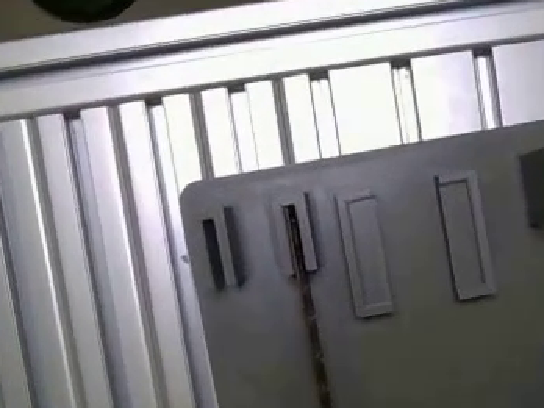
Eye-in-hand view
Relative to the camera, pixel [157, 255] sits at a depth of 30.4 centimetres.
The z-distance from the camera to pixel [214, 316] is 29.2 centimetres.
The picture puts pixel [252, 19] at a depth of 30.3 centimetres.
The z-distance from the camera to pixel [204, 386] is 29.9 centimetres.
The estimated depth of pixel [358, 289] from the camera is 28.0 centimetres.
